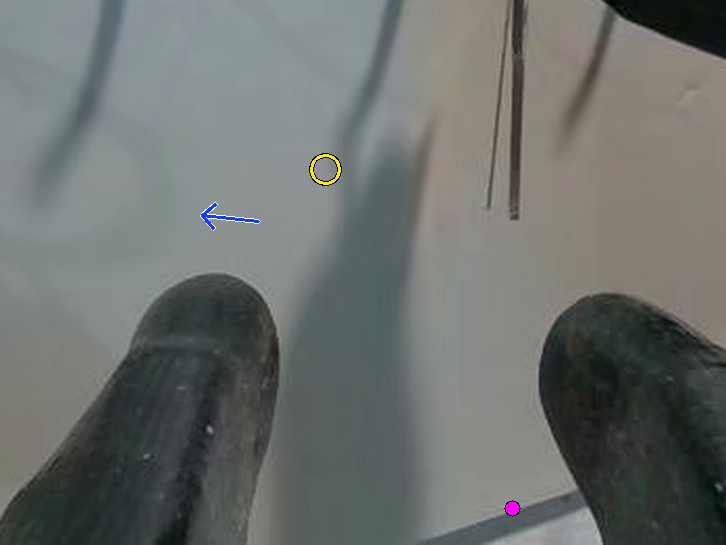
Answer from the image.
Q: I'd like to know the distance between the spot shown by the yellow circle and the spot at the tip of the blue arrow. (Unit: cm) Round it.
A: 3 centimeters
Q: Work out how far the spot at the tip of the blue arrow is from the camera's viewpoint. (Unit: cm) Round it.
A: 18 centimeters
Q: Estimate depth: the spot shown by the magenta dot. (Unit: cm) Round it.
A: 25 centimeters
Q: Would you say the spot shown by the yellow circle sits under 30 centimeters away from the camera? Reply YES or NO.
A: YES
